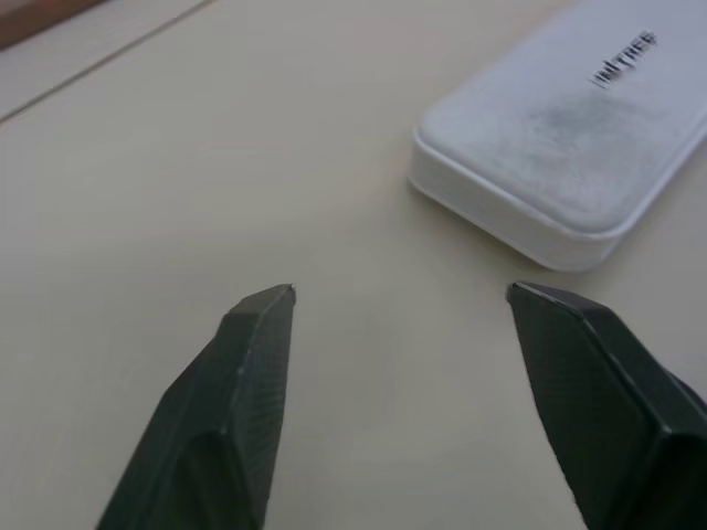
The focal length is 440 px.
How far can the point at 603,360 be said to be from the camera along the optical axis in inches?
2.52

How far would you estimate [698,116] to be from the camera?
5.83 inches

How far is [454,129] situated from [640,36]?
9.6 cm

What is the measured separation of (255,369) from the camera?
0.221 ft

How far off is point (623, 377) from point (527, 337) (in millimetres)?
31

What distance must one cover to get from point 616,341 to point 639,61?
0.15 metres

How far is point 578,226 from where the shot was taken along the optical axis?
12.8 cm

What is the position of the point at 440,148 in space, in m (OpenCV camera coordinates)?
(0.029, -0.040, 0.146)

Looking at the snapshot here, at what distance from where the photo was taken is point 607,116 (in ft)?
0.49

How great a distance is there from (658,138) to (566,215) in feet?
0.16

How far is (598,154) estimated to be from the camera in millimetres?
140

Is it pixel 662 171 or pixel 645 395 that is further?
pixel 662 171

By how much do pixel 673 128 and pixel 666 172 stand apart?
0.74 inches

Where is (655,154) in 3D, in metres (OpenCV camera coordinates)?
(0.098, -0.037, 0.139)

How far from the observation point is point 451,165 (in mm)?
144

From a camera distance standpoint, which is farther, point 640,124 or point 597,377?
point 640,124

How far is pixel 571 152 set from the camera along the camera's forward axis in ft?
0.46

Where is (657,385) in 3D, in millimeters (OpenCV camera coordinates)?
(42, 17, 60)

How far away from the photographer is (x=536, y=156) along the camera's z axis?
0.458 ft

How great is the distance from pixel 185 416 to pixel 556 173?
12.6 centimetres
